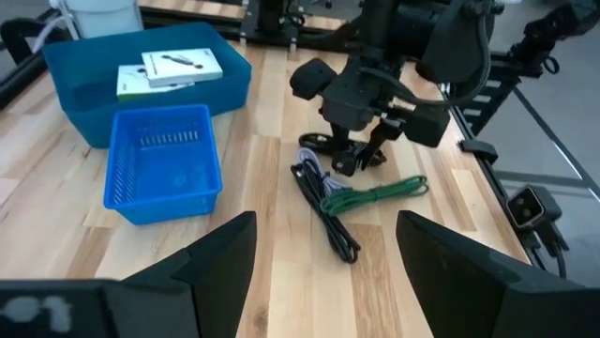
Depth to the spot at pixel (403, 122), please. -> 335 mm
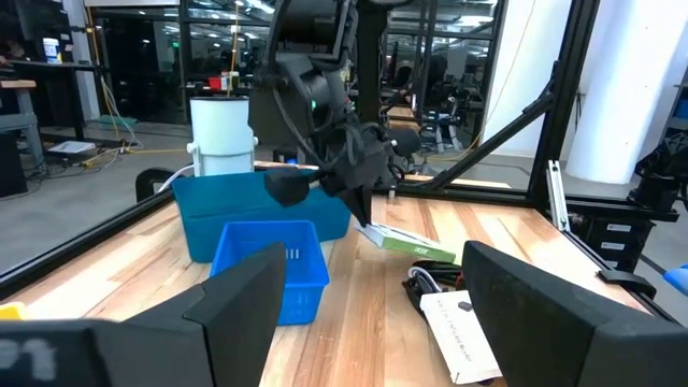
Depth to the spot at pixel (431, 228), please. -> 617 mm
